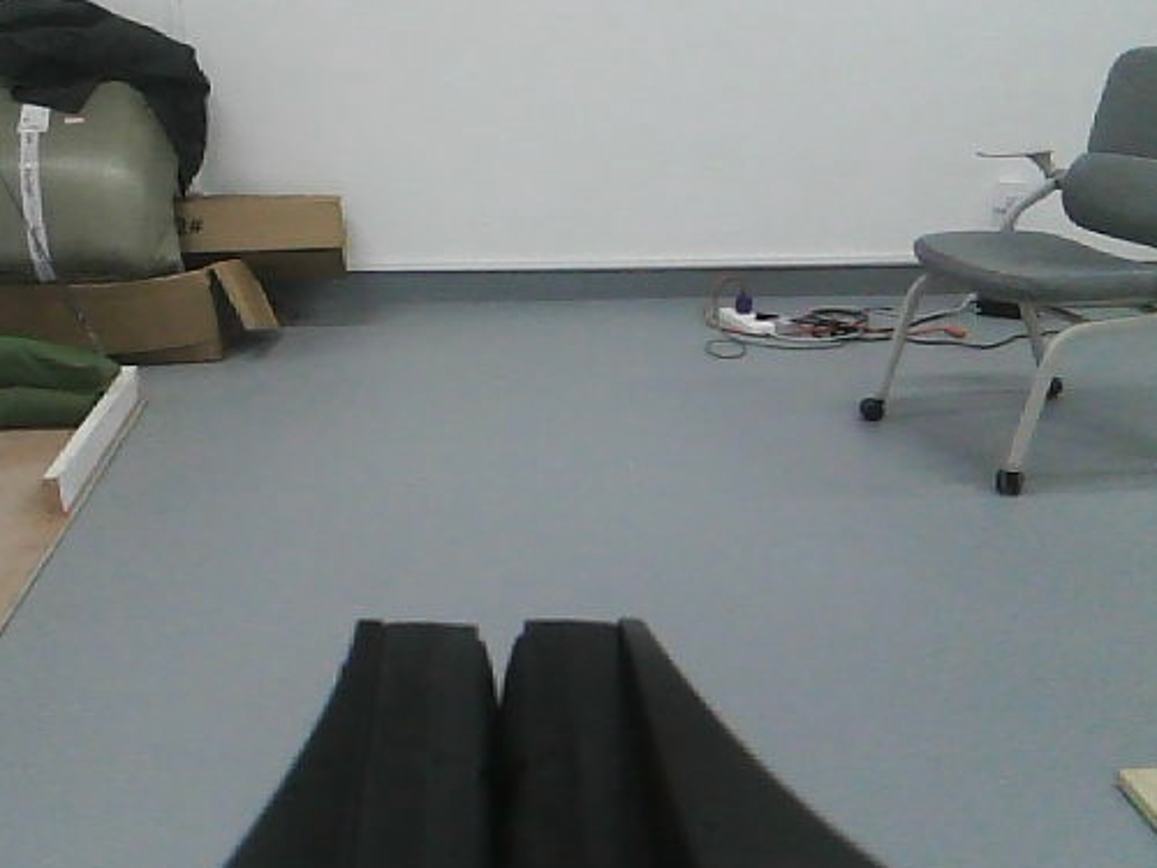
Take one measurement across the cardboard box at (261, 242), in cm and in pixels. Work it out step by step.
Real size ~ 22.9 cm
Opposite edges: (261, 195), (261, 276)
Size in pixels = 276 - 195 = 81 px
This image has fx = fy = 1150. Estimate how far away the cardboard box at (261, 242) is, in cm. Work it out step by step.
Distance = focal length * real size / size in pixels = 1150 * 22.9 / 81 = 325.1 cm
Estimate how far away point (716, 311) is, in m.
3.489
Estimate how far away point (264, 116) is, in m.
3.399
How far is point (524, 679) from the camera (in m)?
0.116
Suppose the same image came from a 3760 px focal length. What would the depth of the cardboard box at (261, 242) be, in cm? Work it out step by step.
Distance = focal length * real size / size in pixels = 3760 * 22.9 / 81 = 1063.0 cm
